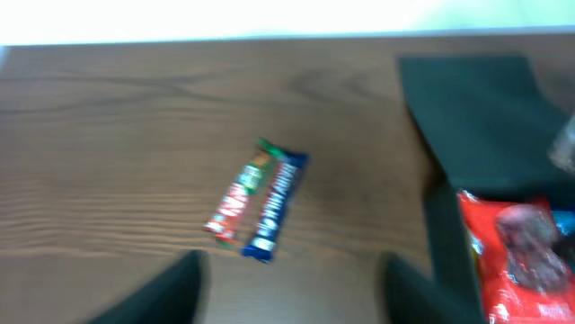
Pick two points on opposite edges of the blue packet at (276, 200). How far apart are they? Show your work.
True size: about 14.1 cm
Endpoints: (256, 258), (293, 153)
Apparent size = sqrt((293 - 256)^2 + (258 - 153)^2) = 111 px
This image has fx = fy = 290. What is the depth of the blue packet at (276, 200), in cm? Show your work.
Distance = focal length * true size / apparent size = 290 * 14.1 / 111 = 36.8 cm
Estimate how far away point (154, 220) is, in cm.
37.8
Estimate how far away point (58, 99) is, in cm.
46.0
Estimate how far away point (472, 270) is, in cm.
27.3
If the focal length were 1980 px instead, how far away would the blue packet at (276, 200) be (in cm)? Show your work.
Distance = focal length * true size / apparent size = 1980 * 14.1 / 111 = 251.5 cm
